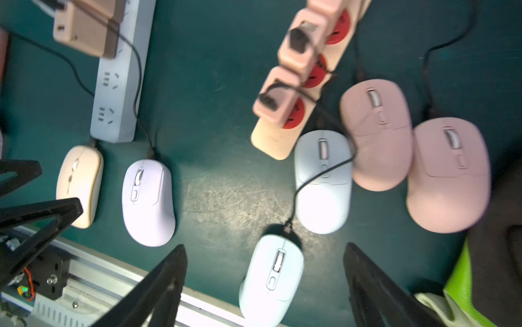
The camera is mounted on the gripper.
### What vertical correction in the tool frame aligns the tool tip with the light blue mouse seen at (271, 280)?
Down: 4.7 inches

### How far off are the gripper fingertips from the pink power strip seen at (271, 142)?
4.9 inches

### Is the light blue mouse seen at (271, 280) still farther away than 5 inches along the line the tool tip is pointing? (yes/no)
No

